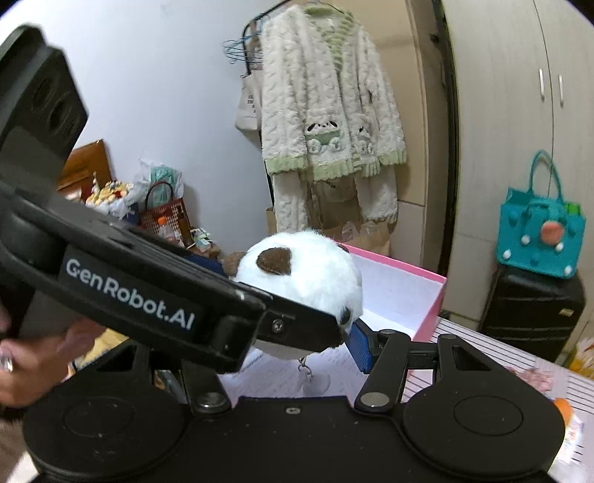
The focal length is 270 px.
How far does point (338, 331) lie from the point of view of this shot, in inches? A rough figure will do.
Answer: 5 in
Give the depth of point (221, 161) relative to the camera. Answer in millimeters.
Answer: 1334 mm
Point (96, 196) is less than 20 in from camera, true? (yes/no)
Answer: no
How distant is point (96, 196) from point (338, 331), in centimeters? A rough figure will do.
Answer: 111 cm
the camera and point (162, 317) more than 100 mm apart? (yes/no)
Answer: no
